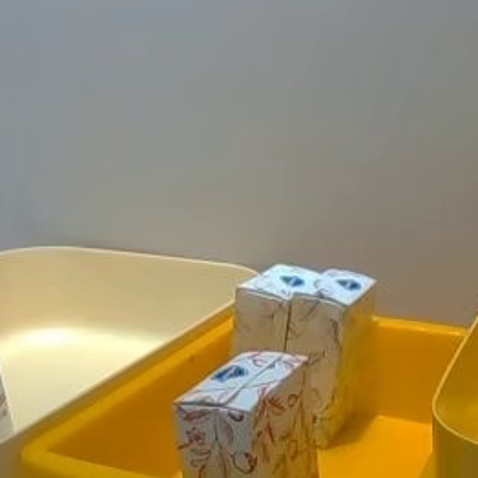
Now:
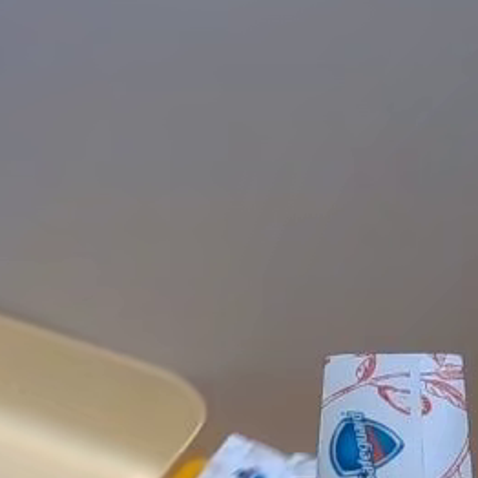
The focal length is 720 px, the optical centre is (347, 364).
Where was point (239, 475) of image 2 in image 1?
[284, 278]
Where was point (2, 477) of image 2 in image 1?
[111, 368]
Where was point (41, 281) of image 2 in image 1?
[127, 214]
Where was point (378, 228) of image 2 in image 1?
[371, 92]
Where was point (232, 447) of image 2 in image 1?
[278, 269]
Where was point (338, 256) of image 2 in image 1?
[346, 124]
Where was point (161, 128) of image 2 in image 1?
[200, 59]
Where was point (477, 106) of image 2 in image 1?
out of view
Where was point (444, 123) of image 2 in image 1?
out of view
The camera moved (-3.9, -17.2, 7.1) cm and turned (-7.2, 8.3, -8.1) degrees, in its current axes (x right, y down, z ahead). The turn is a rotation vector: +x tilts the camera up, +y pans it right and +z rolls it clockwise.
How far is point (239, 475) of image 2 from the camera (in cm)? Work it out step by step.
Match in image 1: (284, 278)
Lens distortion: small
With the camera's turn undone = (284, 278) rotated by (7.2, -8.3, 8.1) degrees = (194, 165)
Parallax in y = 165 - 475 = -310 px
Pixels from centre = 165 - 364 = -199 px
Depth = (focal length × move down - pixels from centre × move ahead) / parallax = (720 × (-17.2) - (-199) × 7.1) / (-310) = (-12384 - (-1412.9)) / (-310) = -10971.1 / (-310) = 35.4 cm
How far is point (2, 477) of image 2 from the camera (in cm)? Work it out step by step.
Match in image 1: (111, 368)
Lens distortion: small
With the camera's turn undone = (111, 368) rotated by (7.2, -8.3, 8.1) degrees = (-6, 231)
Parallax in y = 231 - 477 = -246 px
Pixels from centre = 231 - 364 = -133 px
Depth = (focal length × move down - pixels from centre × move ahead) / parallax = (720 × (-17.2) - (-133) × 7.1) / (-246) = (-12384 - (-944.3)) / (-246) = -11439.7 / (-246) = 46.5 cm
